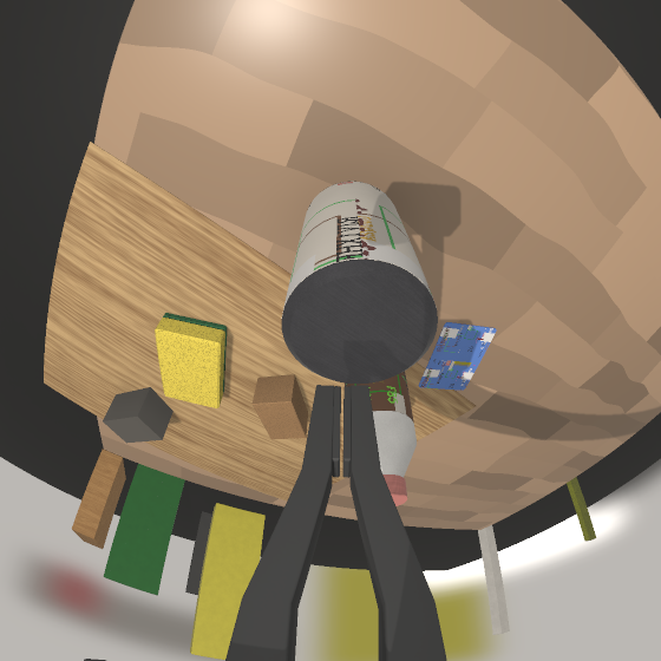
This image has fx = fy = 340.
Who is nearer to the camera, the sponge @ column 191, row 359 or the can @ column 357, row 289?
can
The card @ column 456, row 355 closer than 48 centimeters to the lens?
Yes
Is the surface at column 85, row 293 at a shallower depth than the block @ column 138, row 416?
Yes
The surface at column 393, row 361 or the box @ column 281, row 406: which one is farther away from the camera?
box @ column 281, row 406
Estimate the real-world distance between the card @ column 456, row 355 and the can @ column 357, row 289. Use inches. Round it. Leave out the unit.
9
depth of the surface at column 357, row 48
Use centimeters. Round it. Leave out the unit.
16
